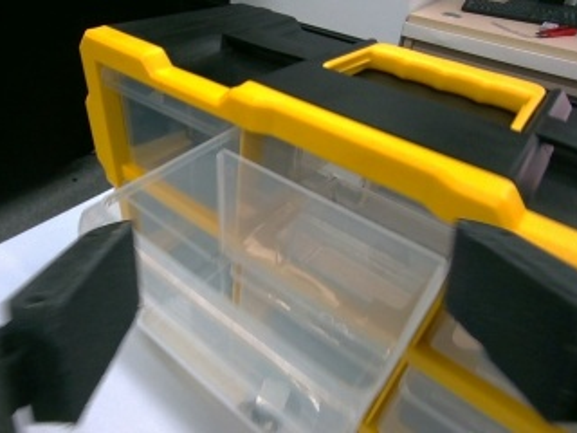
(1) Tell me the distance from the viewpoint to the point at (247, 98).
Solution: 18.4 centimetres
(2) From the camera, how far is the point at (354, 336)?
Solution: 22.4 centimetres
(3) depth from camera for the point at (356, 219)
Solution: 16.4 centimetres
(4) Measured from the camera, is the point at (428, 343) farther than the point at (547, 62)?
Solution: No
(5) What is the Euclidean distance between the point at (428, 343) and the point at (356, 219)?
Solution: 8.6 centimetres
